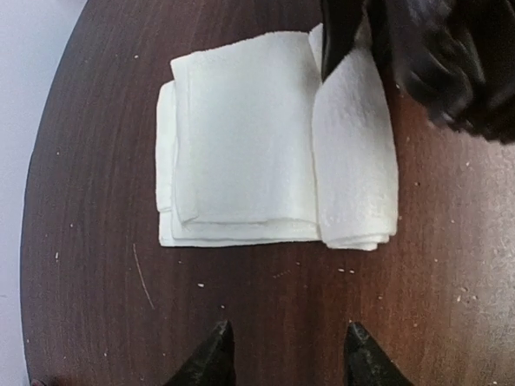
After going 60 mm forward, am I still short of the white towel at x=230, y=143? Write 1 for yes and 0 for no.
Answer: 1
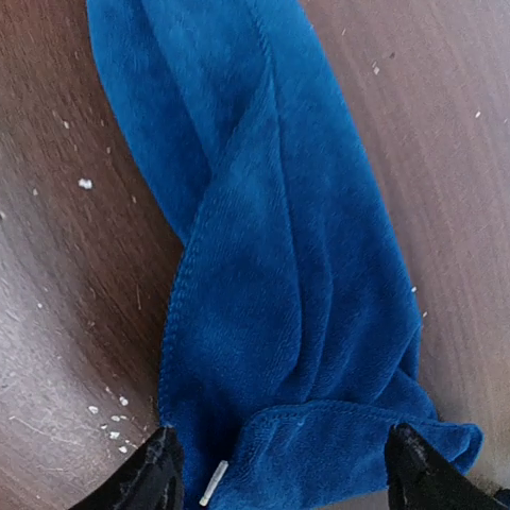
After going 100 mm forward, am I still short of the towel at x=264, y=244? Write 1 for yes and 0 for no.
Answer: 0
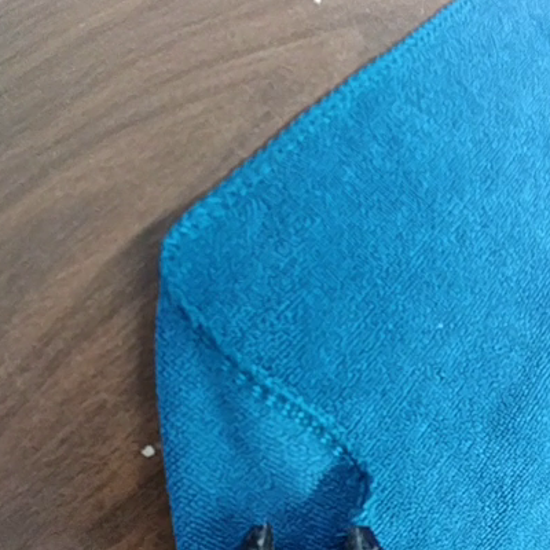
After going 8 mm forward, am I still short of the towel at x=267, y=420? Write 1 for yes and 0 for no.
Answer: 1
